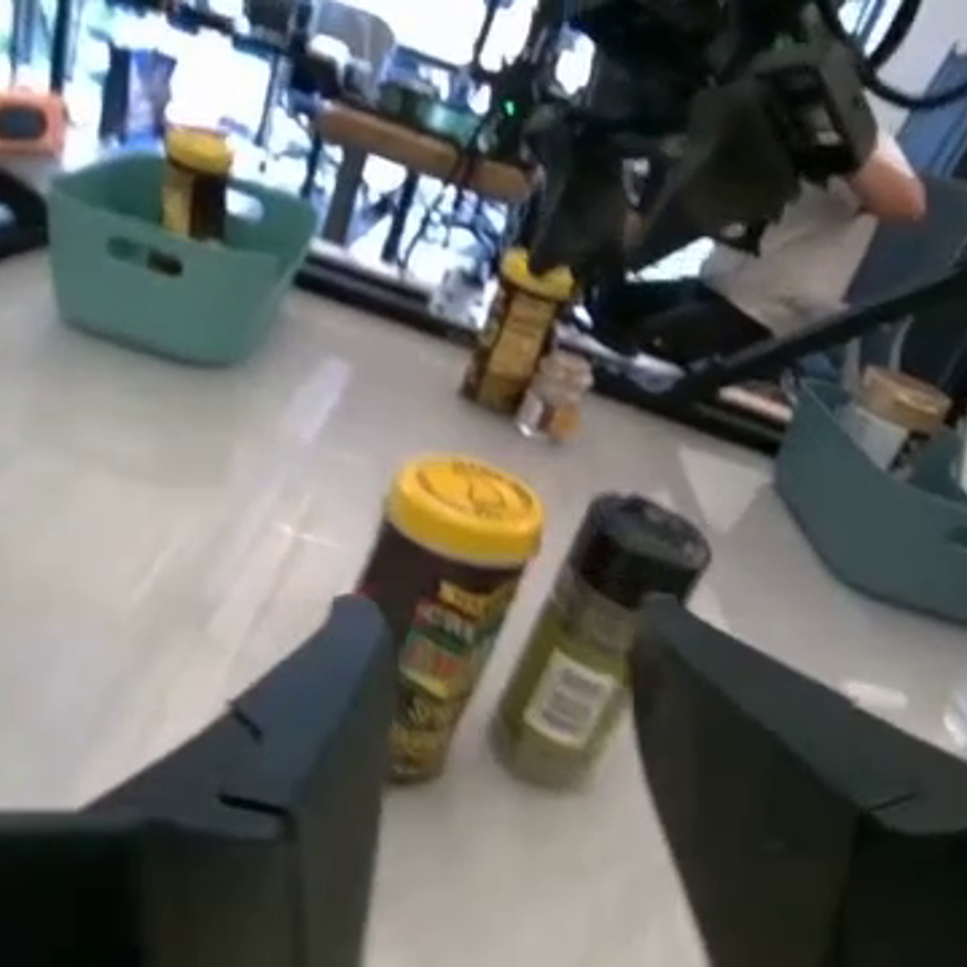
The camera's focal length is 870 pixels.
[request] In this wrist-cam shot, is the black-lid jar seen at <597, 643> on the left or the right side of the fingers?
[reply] Pretty sure it's right.
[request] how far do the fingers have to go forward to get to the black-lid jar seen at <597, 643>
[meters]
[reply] Still 0.158 m.
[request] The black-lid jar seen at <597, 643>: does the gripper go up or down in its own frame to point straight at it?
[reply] It's down in the gripper's frame.
